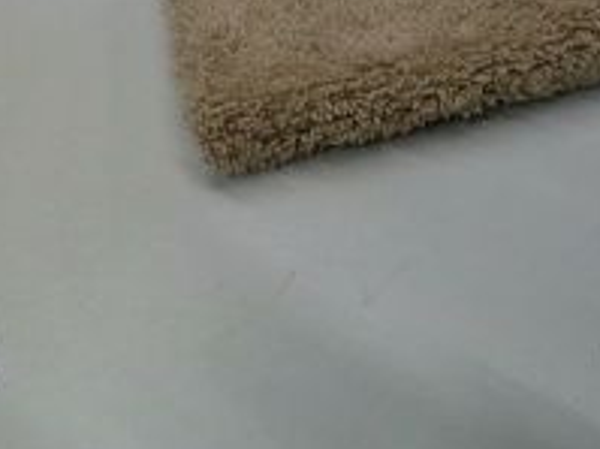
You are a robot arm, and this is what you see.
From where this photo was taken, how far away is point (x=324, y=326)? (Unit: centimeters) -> 14.4 cm from the camera.
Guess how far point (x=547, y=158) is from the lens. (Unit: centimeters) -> Depth: 16.2 cm.
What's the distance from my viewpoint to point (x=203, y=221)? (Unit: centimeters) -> Point (x=203, y=221) sits about 16.8 cm away.
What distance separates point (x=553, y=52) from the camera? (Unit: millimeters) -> Looks like 166 mm.
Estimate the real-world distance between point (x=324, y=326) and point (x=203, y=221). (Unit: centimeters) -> Approximately 4.4 cm.
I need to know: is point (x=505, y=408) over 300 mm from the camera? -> No.
